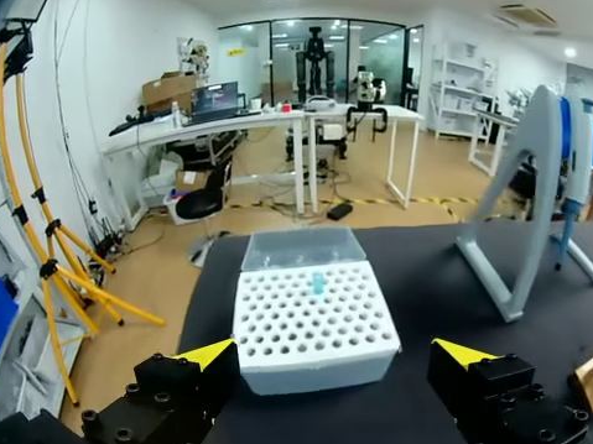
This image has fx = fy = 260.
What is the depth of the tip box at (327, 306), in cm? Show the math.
True span ≈ 13.2 cm
Endpoints: (232, 320), (384, 298)
Span in pixels = sqrt((384 - 232)^2 + (320 - 298)^2) = 154 px
Distance from the camera = focal length * true span / span in pixels = 260 * 13.2 / 154 = 22.3 cm
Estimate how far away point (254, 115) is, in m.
1.449
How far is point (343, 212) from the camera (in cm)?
190.2
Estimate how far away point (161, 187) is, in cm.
191.4
